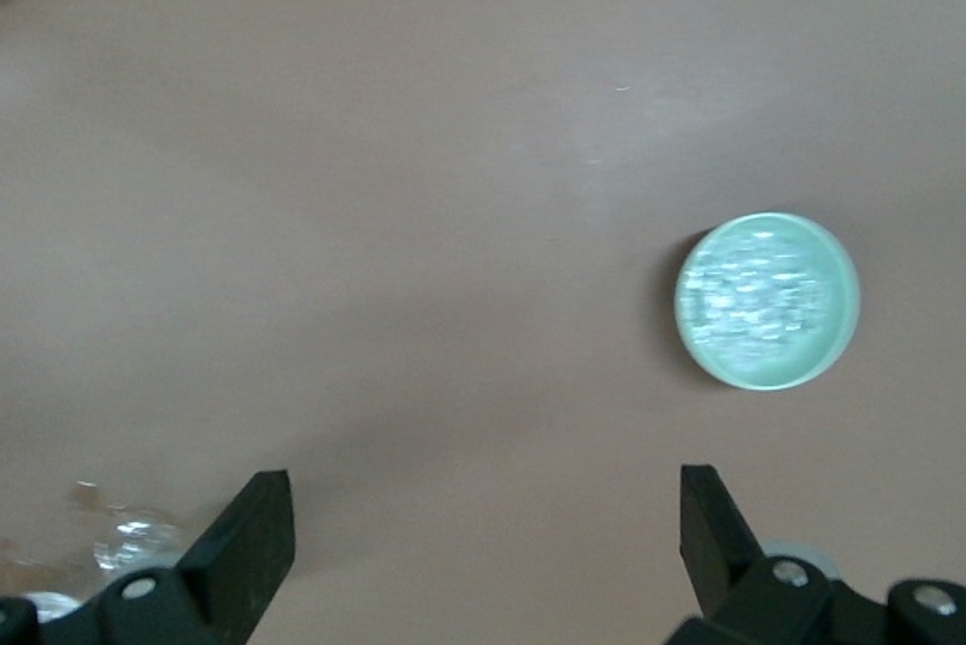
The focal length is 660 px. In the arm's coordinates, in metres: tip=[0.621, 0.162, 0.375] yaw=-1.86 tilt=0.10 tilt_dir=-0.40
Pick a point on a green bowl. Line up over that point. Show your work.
Green bowl: pixel (767, 291)
Where the gripper would land: (509, 303)
Error right in the image ≈ 0.206 m
Error up in the image ≈ 0.008 m
Image right, in the arm's axes = (cos(yaw), sin(yaw)) = (cos(-1.86), sin(-1.86)) = (-0.285, -0.958)
Image up, in the arm's axes = (-sin(yaw), cos(yaw)) = (0.958, -0.285)
Move = error right · image right + error up · image up = 0.206 · (-0.285, -0.958) + 0.008 · (0.958, -0.285) = (-0.051, -0.200) m
Target = tip + move = (0.621, 0.162) + (-0.051, -0.200) = (0.570, -0.038) m
Distance to move = √((-0.051)² + (-0.200)²) = 0.206 m
Lined up before the move (within 0.02 m)? 0.206 ≥ 0.02, so no
